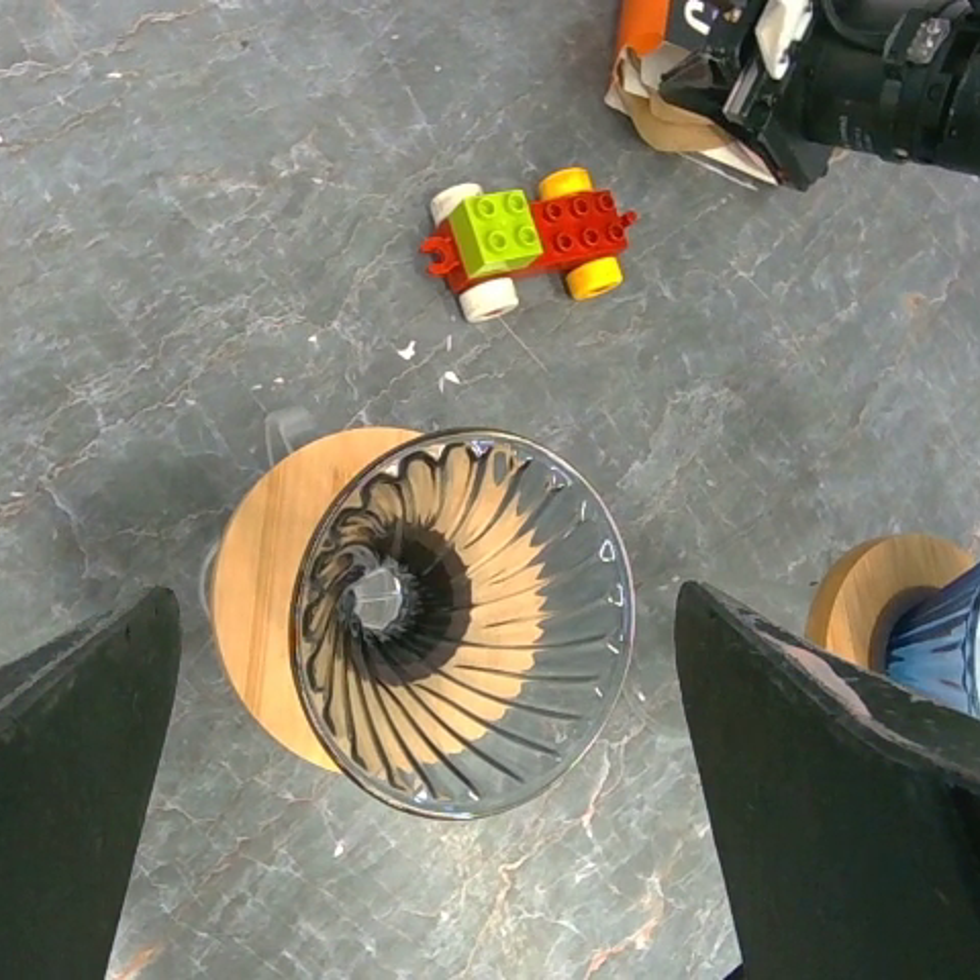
Distance from the fingertips to the toy brick car located at 507,235: 28.8 centimetres.
